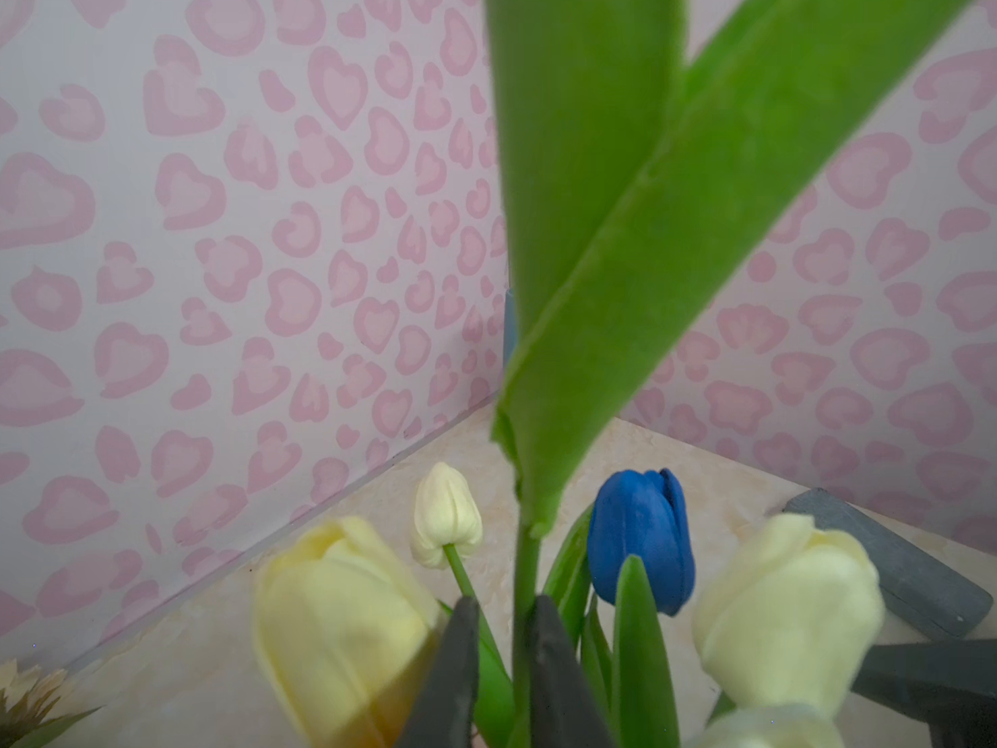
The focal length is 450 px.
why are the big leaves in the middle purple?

They're not, they're green

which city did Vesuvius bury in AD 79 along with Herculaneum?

Vesuvius buried Pompeii along with Herculaneum.

Tell me the horizontal and vertical moves to align the end effector with the tall blue tulip seen at x=525, y=567. (Unit: centimetres)

0.6 right, 0.6 up

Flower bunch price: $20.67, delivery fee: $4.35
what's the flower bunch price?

$20.67

Estimate how much forward motion is left before the fingertips draw level with the tall blue tulip seen at x=525, y=567. (Unit: centimetres) Just the number.

0.8

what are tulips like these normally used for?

Decoration

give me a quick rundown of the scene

Several tulips, mostly pale yellow or cream plus a blue one, stand in front of a corner with pink patterned walls. A green stem with big leaves rises up the middle, near the dark gripper fingers at the bottom. A grey object lies on the beige surface at the right.

